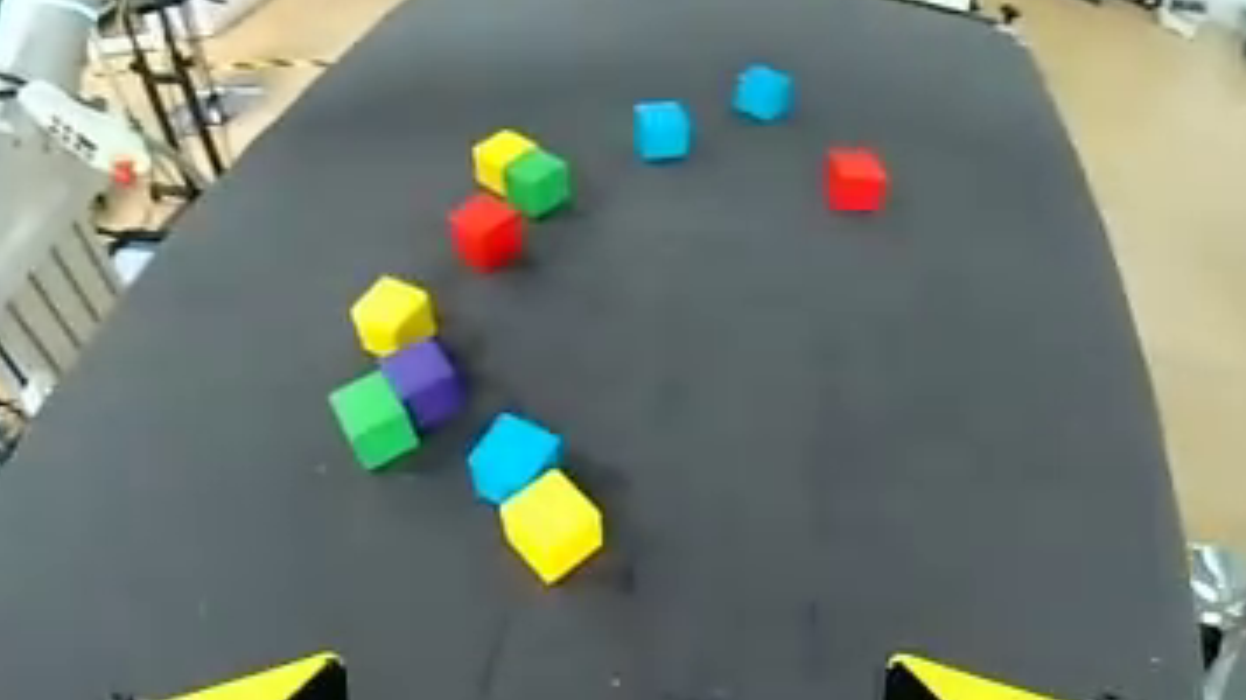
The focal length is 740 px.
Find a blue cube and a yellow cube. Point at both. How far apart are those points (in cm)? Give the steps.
Blue cube: pixel (516, 453), depth ≈ 31.8 cm
Yellow cube: pixel (554, 523), depth ≈ 29.8 cm
Difference across the image ≈ 3.3 cm
Depth difference = 31.8 - 29.8 = 2.0 cm
Distance = √(difference across the image² + depth difference²) = √(3.3² + 2.0²) = 3.9 cm
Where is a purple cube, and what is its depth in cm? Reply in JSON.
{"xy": [421, 372], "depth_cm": 34.2}
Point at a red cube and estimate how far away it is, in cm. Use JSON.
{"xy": [855, 173], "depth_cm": 45.1}
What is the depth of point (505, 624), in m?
0.303
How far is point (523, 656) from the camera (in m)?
0.295
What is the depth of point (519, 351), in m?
0.392
